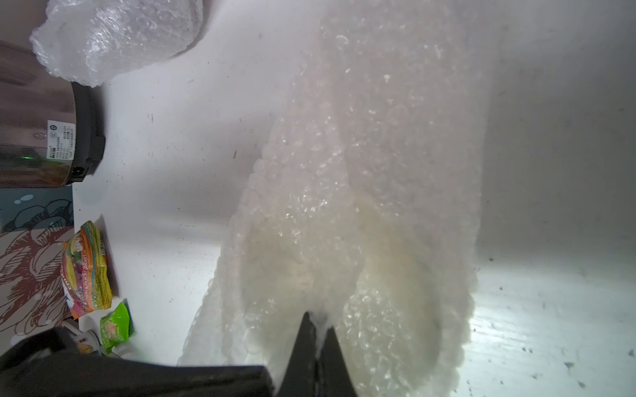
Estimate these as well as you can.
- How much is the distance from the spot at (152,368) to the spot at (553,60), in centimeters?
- About 22.5 cm.
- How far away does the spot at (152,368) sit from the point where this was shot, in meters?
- About 0.080 m from the camera.
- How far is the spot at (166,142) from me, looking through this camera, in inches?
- It's about 10.9 in away.
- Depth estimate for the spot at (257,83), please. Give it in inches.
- Roughly 8.1 in from the viewpoint.
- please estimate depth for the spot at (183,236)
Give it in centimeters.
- I'd estimate 26.9 cm.
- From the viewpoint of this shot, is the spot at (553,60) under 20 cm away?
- yes
